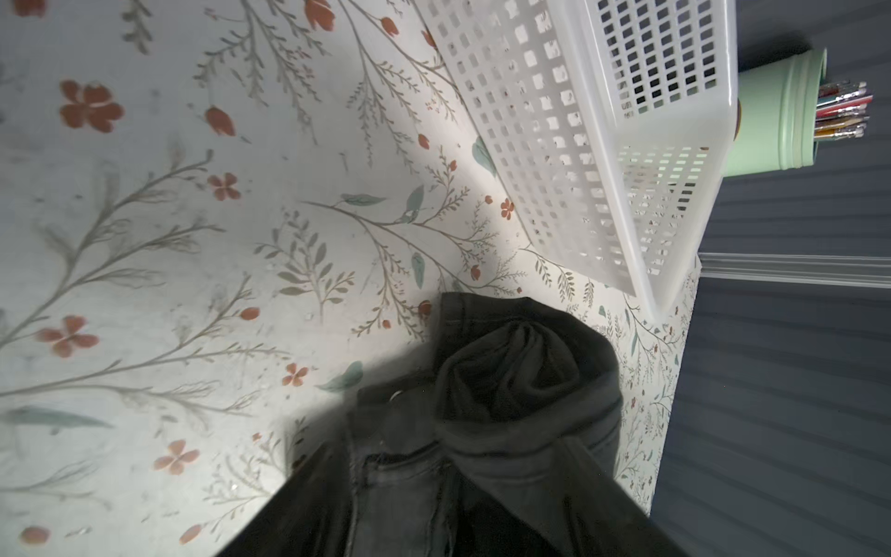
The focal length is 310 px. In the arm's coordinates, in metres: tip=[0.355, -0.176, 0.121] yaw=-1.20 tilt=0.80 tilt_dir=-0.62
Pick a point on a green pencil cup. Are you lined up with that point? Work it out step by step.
Green pencil cup: at (775, 144)
Going straight down, the gripper lands at: (323, 365)
Error right in the picture: about 0.392 m
Error up in the picture: about 0.159 m
Picture right, in the arm's axes = (cos(yaw), sin(yaw)) = (cos(-1.20), sin(-1.20)) = (0.362, -0.932)
Picture up, in the arm's axes = (-sin(yaw), cos(yaw)) = (0.932, 0.362)
Move = error right * picture right + error up * picture up = 0.392 * (0.362, -0.932) + 0.159 * (0.932, 0.362) = (0.290, -0.308) m
Goal = tip + move = (0.355, -0.176) + (0.290, -0.308) = (0.645, -0.484) m
Length of the move = sqrt(0.290^2 + (-0.308)^2) = 0.423 m
Lined up (within 0.02 m)? 0.423 >= 0.02, so no
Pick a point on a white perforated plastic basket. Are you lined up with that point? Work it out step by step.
White perforated plastic basket: at (601, 211)
Going straight down, the gripper lands at: (323, 365)
Error right in the picture: about 0.126 m
Error up in the picture: about 0.080 m
Picture right, in the arm's axes = (cos(yaw), sin(yaw)) = (cos(-1.20), sin(-1.20)) = (0.362, -0.932)
Picture up, in the arm's axes = (-sin(yaw), cos(yaw)) = (0.932, 0.362)
Move = error right * picture right + error up * picture up = 0.126 * (0.362, -0.932) + 0.080 * (0.932, 0.362) = (0.120, -0.088) m
Goal = tip + move = (0.355, -0.176) + (0.120, -0.088) = (0.475, -0.264) m
Length of the move = sqrt(0.120^2 + (-0.088)^2) = 0.149 m
Lined up (within 0.02 m)? 0.149 >= 0.02, so no
